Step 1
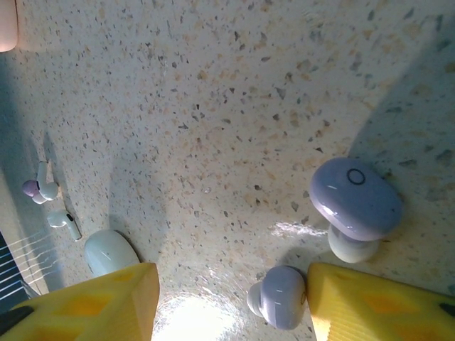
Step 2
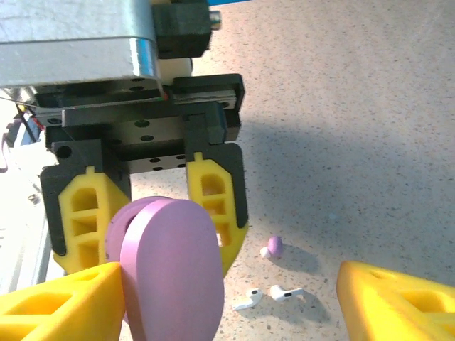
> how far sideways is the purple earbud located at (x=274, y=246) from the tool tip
0.046 m to the right.
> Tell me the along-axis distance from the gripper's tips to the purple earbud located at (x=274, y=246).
The purple earbud located at (x=274, y=246) is 0.161 m ahead.
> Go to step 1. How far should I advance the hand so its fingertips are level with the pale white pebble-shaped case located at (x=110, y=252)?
0.060 m forward.
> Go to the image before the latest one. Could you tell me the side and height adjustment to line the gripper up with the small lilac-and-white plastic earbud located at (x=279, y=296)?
Correction is 0.015 m to the right and 0.002 m down.
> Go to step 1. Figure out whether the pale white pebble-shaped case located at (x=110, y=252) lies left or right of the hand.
Left, no doubt.
